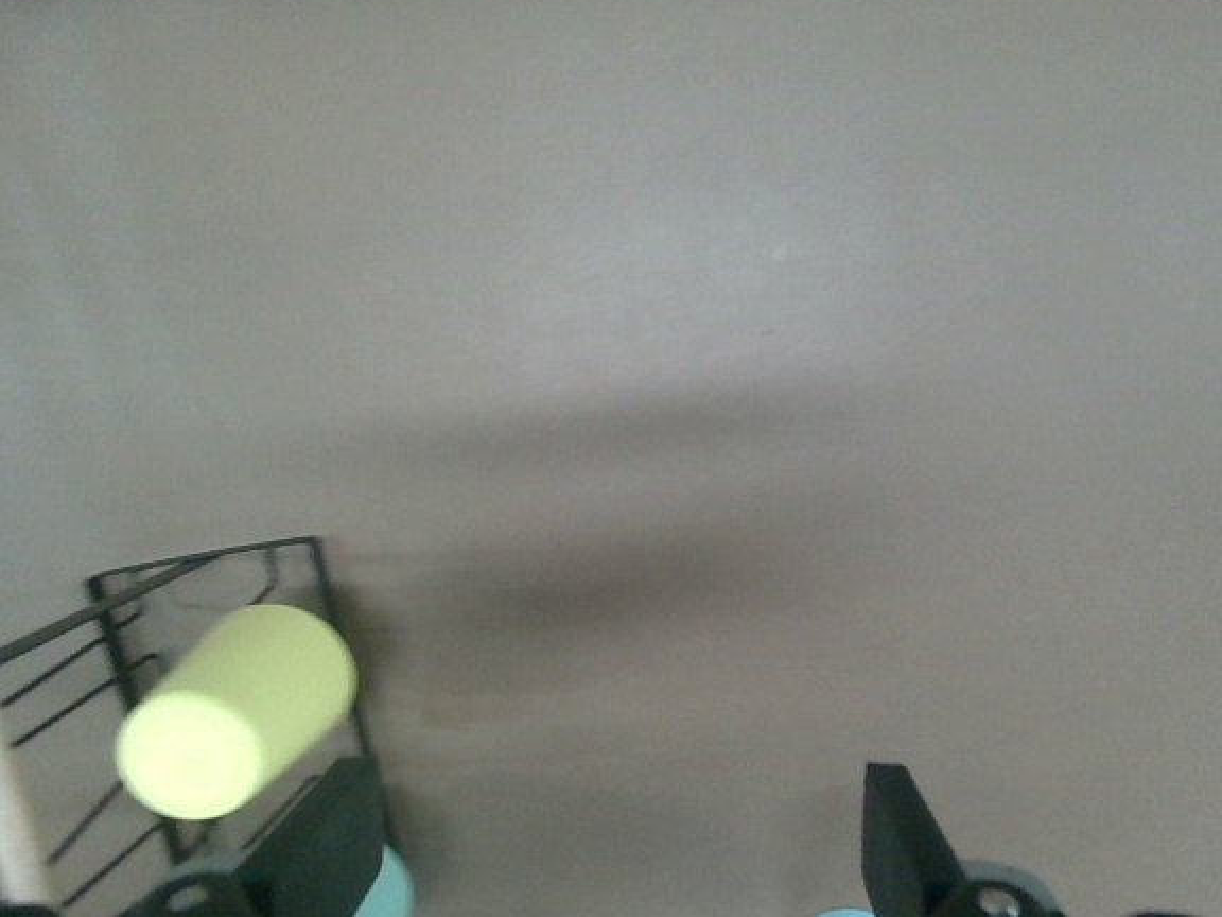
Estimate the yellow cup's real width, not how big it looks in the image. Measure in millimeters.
67 mm

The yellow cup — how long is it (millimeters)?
110 mm

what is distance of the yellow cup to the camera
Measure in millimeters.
332 mm

